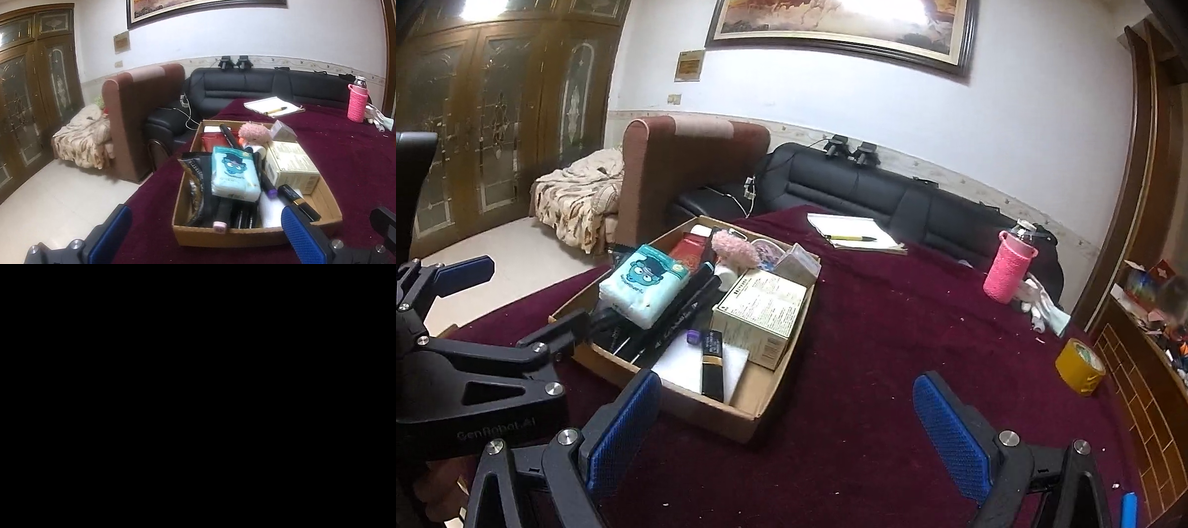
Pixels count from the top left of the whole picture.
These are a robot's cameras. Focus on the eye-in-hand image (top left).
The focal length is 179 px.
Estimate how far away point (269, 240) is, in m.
0.177
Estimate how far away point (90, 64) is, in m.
2.209
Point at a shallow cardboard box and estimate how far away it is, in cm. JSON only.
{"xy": [230, 235], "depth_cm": 17.1}
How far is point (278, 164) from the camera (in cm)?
24.7
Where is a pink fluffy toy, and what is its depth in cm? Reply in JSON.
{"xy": [255, 133], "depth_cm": 28.9}
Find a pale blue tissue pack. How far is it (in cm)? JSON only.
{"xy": [233, 174], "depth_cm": 20.1}
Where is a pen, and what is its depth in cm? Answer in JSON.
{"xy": [276, 110], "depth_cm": 61.2}
